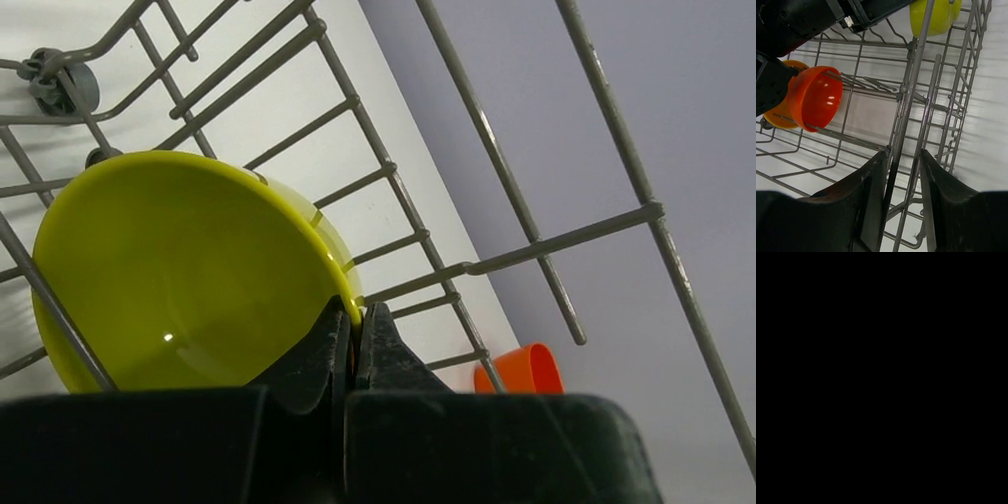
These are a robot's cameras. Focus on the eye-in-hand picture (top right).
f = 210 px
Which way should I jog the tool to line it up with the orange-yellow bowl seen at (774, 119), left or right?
left
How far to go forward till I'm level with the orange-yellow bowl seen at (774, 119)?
roughly 0.159 metres
